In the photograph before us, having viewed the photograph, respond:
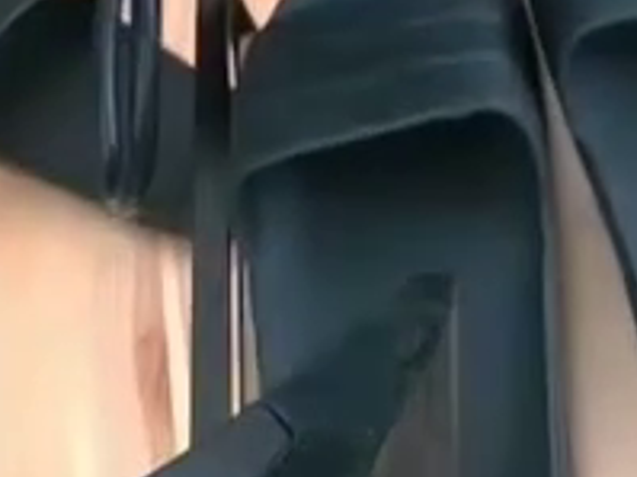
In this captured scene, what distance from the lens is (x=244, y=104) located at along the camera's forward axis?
30.3cm

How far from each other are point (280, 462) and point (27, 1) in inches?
19.89

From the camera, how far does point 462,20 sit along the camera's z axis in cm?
29.3

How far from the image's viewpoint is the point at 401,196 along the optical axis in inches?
11.30

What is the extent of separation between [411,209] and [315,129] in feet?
0.11

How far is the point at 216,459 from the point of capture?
0.231ft

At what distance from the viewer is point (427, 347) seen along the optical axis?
0.09 m

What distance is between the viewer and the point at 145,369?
1.649 ft

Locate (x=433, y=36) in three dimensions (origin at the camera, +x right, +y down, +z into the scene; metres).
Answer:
(0.033, -0.057, 0.289)

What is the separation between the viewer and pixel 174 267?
523mm

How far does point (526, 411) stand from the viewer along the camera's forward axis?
25.9 cm

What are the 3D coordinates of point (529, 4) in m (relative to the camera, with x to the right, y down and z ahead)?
(0.066, -0.073, 0.313)

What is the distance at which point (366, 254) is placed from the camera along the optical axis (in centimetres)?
28.7

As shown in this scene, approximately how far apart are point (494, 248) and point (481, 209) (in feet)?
0.04

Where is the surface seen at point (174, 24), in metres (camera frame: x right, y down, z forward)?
(-0.077, -0.120, 0.591)
